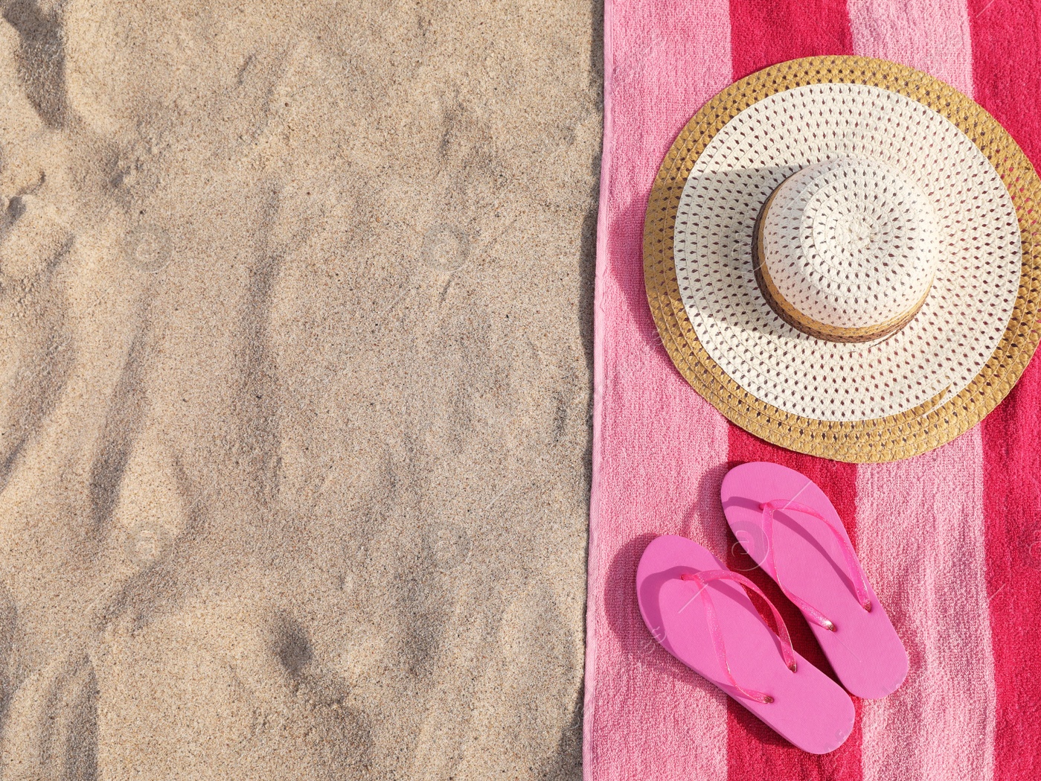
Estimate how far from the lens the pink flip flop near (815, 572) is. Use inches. 37.3 inches
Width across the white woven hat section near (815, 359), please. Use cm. 32.5 centimeters
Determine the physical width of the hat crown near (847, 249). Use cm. 16.1 centimeters
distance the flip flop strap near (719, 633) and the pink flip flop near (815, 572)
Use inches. 4.3 inches
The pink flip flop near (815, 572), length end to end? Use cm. 25.6 centimeters
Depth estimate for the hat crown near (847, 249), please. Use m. 0.849 meters
